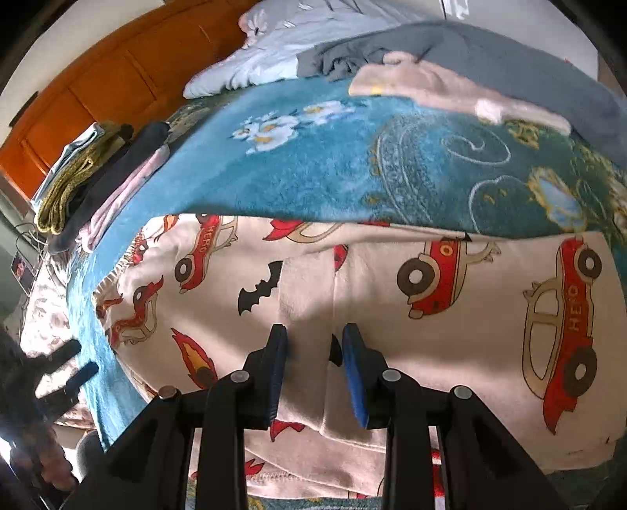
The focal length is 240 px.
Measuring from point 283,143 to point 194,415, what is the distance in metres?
0.303

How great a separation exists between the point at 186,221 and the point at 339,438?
0.785ft

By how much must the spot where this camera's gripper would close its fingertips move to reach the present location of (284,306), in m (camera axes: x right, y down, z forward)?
(-0.018, -0.014, 0.014)

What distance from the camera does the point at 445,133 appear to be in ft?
0.652

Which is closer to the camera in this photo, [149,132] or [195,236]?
[195,236]

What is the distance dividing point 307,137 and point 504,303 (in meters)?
0.273

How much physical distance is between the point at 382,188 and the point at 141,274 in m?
0.250

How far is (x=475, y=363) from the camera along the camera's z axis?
0.093 metres

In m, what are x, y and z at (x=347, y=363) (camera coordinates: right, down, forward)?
(0.015, 0.041, 0.099)

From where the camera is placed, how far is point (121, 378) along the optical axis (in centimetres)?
17.4

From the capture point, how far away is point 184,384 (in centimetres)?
13.1

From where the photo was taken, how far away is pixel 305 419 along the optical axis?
4.11 inches

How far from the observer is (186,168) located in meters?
0.356

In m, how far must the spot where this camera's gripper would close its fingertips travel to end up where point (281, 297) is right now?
0.033

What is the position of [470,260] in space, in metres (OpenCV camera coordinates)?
(0.094, -0.005, 0.121)

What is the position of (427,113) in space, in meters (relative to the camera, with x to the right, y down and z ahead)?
(0.141, -0.191, 0.226)

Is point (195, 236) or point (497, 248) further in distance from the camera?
point (195, 236)

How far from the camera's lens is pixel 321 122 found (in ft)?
0.919

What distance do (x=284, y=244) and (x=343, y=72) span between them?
41.6 centimetres

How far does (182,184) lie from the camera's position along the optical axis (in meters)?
0.327

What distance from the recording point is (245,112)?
1.361 feet

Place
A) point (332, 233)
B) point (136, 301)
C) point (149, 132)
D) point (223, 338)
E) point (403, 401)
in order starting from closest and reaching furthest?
point (403, 401) < point (223, 338) < point (332, 233) < point (136, 301) < point (149, 132)

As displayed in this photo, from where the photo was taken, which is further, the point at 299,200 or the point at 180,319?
the point at 299,200

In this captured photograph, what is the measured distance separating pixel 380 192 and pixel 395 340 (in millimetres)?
122

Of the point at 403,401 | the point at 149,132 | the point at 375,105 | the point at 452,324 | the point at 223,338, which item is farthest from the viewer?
the point at 149,132

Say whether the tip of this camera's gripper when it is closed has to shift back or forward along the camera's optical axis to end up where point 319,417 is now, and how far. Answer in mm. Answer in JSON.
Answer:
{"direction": "back", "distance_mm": 27}

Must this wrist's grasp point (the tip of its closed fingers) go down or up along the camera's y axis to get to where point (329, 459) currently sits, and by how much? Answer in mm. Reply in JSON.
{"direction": "down", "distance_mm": 60}
